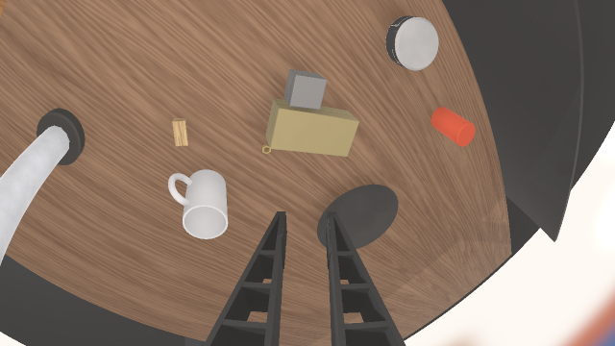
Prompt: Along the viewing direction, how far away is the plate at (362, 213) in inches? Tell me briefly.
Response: 21.9in.

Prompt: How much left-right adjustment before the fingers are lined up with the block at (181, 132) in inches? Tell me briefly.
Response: Just about 7.0in to the left.

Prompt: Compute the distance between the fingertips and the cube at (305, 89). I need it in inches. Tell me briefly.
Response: Distance is 9.4in.

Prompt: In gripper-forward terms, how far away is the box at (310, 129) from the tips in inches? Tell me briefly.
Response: 9.2in from the fingertips.

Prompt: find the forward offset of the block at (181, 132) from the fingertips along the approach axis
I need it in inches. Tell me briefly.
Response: I'd say 8.5in.

